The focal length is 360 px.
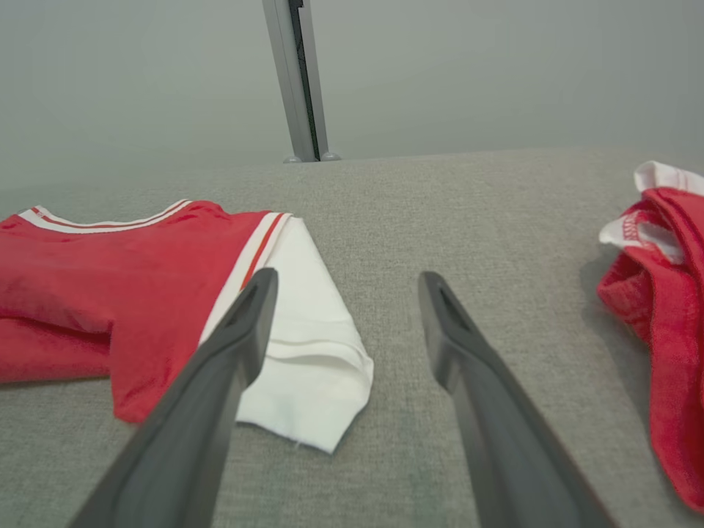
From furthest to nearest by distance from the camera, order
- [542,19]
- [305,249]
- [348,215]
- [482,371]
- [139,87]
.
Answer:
[139,87] > [542,19] > [348,215] > [305,249] > [482,371]

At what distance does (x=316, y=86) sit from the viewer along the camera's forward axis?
1.852 ft

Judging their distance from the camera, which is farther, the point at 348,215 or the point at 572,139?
the point at 572,139

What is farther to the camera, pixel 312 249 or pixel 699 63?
pixel 699 63

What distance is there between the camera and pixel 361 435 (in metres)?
0.139

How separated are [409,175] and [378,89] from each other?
1.067 ft

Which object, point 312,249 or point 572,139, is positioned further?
point 572,139

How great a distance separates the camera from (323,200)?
27.8cm

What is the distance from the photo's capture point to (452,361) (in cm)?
8.1

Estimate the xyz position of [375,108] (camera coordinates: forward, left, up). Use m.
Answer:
(0.579, -0.038, 0.255)

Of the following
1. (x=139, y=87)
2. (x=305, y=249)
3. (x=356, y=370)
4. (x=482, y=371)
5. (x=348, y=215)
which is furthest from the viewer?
(x=139, y=87)

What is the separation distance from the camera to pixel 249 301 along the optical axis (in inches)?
3.63

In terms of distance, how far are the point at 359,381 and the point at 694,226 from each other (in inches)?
6.07

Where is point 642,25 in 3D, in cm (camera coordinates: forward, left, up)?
(46.9, -40.3, 33.1)

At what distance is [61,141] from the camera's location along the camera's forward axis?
0.642m

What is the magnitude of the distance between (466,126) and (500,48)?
11.8cm

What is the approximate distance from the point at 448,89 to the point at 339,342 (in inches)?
20.47

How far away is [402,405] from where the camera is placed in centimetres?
14.6

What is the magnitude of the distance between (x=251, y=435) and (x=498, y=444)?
0.110 m

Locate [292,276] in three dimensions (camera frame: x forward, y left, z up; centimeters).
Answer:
(19.8, 3.3, -0.7)

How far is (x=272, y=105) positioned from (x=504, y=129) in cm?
38.3

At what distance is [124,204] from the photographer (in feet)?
1.015

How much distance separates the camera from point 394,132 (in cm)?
60.1
